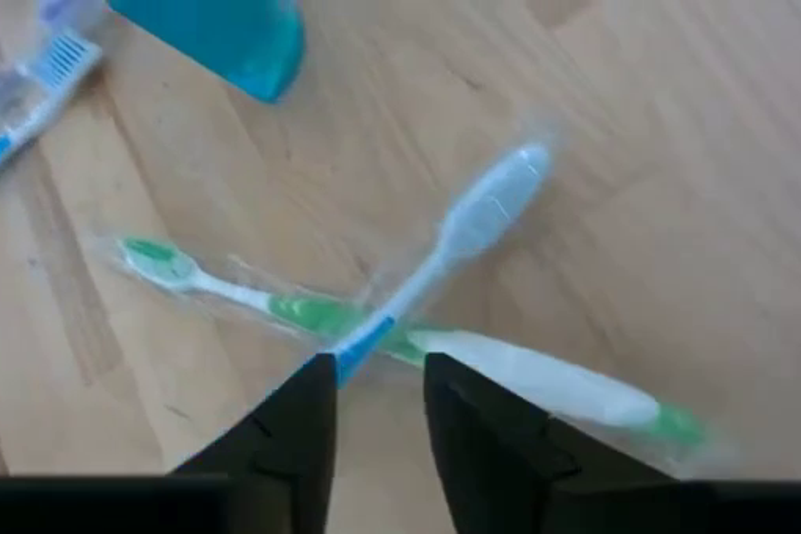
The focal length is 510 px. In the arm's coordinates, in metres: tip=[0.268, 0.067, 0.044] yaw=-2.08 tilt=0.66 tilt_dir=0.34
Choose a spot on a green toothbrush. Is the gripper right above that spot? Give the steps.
Green toothbrush: pixel (296, 308)
Where the gripper would land: (441, 356)
Gap right in the picture ≈ -0.048 m
Gap up in the picture ≈ 0.013 m
Picture right, in the arm's axes = (cos(yaw), sin(yaw)) = (cos(-2.08), sin(-2.08)) = (-0.487, -0.873)
Picture up, in the arm's axes = (-sin(yaw), cos(yaw)) = (0.873, -0.487)
Move = gap right · picture right + gap up · picture up = -0.048 · (-0.487, -0.873) + 0.013 · (0.873, -0.487) = (0.035, 0.036) m
Goal = tip + move = (0.268, 0.067) + (0.035, 0.036) = (0.303, 0.103) m
Distance to move = √(0.035² + 0.036²) = 0.050 m
Lined up (within 0.02 m)? 0.050 ≥ 0.02, so no
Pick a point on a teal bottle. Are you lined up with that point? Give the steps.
Teal bottle: pixel (211, 38)
Where the gripper would land: (441, 356)
Gap right in the picture ≈ -0.051 m
Gap up in the picture ≈ 0.088 m
Picture right, in the arm's axes = (cos(yaw), sin(yaw)) = (cos(-2.08), sin(-2.08)) = (-0.487, -0.873)
Picture up, in the arm's axes = (-sin(yaw), cos(yaw)) = (0.873, -0.487)
Move = gap right · picture right + gap up · picture up = -0.051 · (-0.487, -0.873) + 0.088 · (0.873, -0.487) = (0.102, 0.002) m
Goal = tip + move = (0.268, 0.067) + (0.102, 0.002) = (0.370, 0.069) m
Distance to move = √(0.102² + 0.002²) = 0.102 m
Lined up (within 0.02 m)? 0.102 ≥ 0.02, so no
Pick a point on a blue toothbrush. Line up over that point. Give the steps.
Blue toothbrush: pixel (431, 281)
Where the gripper would land: (441, 356)
Gap right in the picture ≈ -0.003 m
Gap up in the picture ≈ 0.021 m
Picture right, in the arm's axes = (cos(yaw), sin(yaw)) = (cos(-2.08), sin(-2.08)) = (-0.487, -0.873)
Picture up, in the arm's axes = (-sin(yaw), cos(yaw)) = (0.873, -0.487)
Move = gap right · picture right + gap up · picture up = -0.003 · (-0.487, -0.873) + 0.021 · (0.873, -0.487) = (0.020, -0.008) m
Goal = tip + move = (0.268, 0.067) + (0.020, -0.008) = (0.288, 0.059) m
Distance to move = √(0.020² + (-0.008)²) = 0.022 m
Lined up before the move (within 0.02 m)? 0.022 ≥ 0.02, so no
